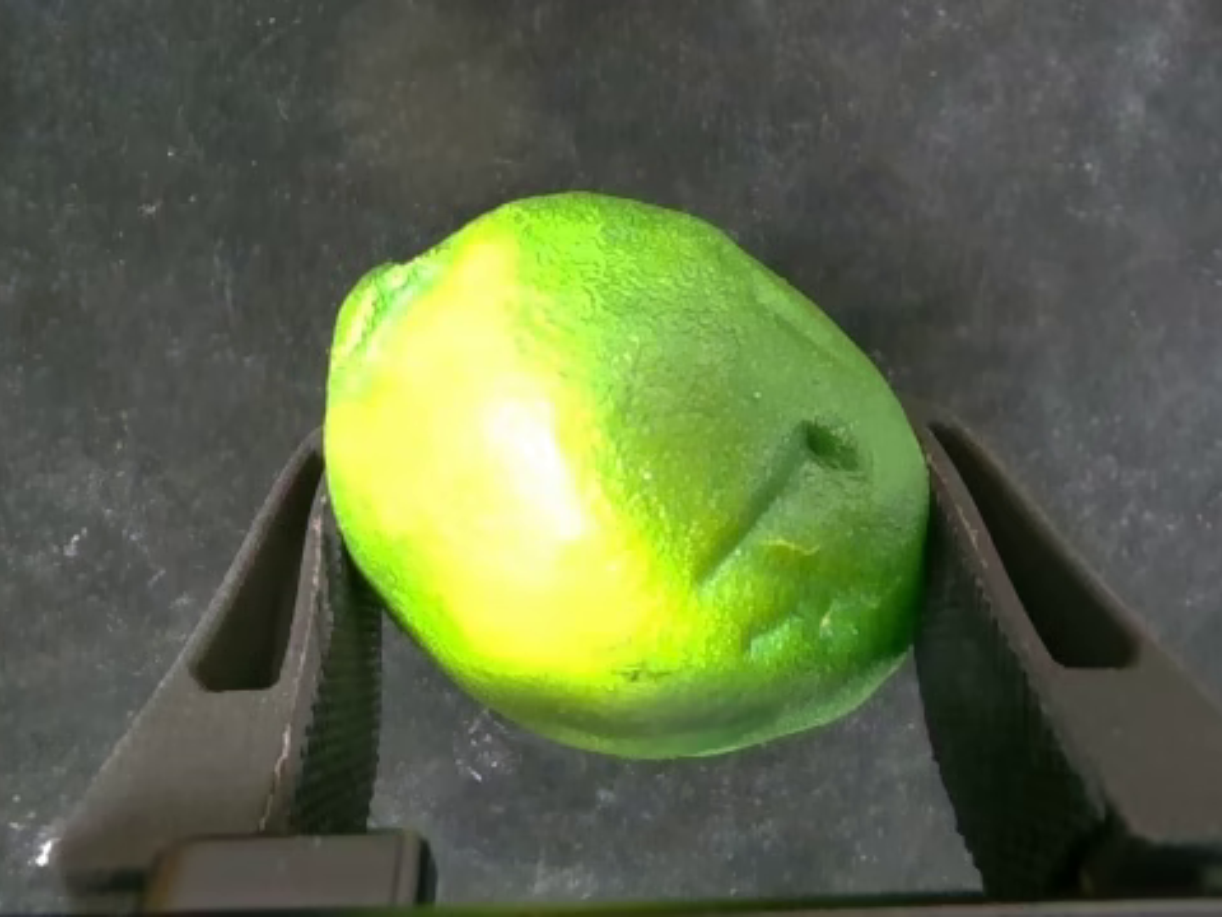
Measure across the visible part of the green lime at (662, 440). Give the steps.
Actual size ≈ 5.6 cm
Edge pixels: (441, 662), (805, 298)
Size in pixels = √((805 − 441)² + (662 − 298)²) = 515 px
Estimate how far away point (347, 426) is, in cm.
8.7
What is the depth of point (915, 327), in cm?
13.9
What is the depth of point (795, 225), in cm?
13.3
